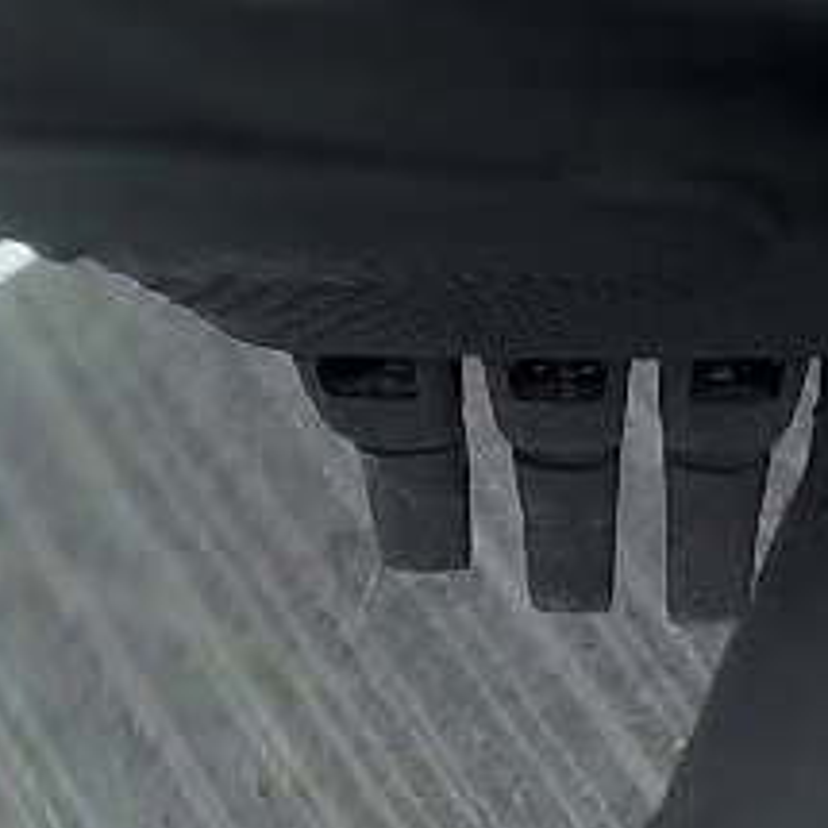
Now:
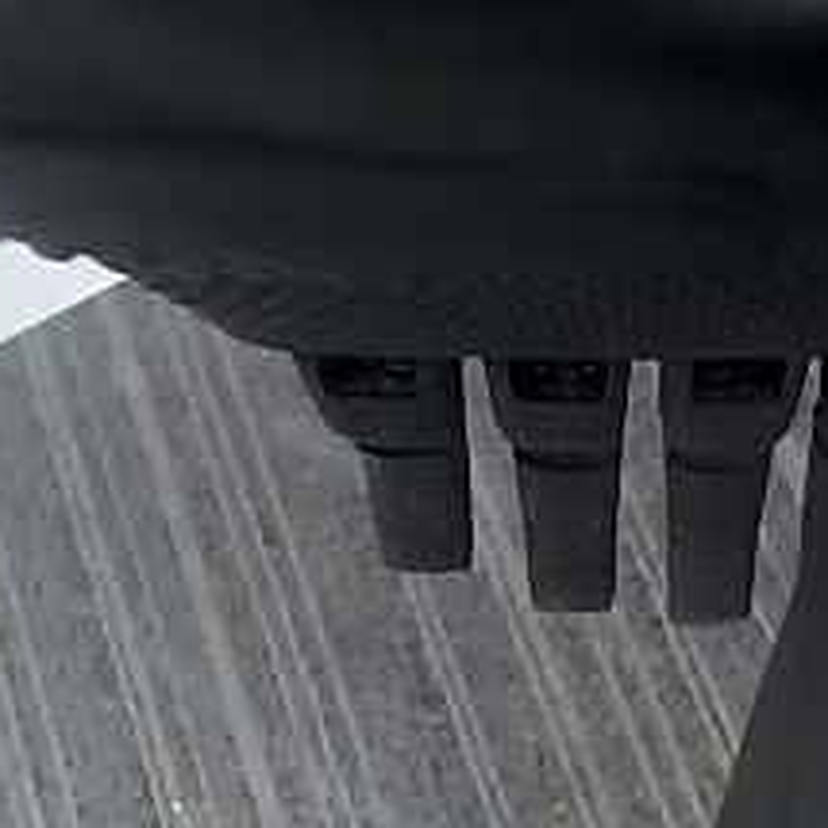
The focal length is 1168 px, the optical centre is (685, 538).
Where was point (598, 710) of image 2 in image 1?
[314, 733]
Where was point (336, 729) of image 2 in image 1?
[66, 809]
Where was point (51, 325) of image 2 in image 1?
out of view
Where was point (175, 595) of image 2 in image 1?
out of view
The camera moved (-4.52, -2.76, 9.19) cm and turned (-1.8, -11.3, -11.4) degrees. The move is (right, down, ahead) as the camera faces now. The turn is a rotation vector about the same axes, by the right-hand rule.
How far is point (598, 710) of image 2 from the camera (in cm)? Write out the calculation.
Same point in image 1: (314, 733)
Lens distortion: small
With the camera's turn undone = (314, 733) rotated by (1.8, 11.3, 11.4) degrees = (529, 637)
Disparity in y = 637 - 710 = -73 px
Pixels from centre = 637 - 538 = 99 px
Depth = (focal length * move down - pixels from centre * move ahead) / disparity = (1168 * (-2.76) - 99 * 9.19) / (-73) = (-3223.68 - 909.81) / (-73) = -4133.49 / (-73) = 56.6 cm
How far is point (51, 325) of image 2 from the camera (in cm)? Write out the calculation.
Same point in image 1: out of view, so can't triangulate
Estimated depth: about 66.1 cm
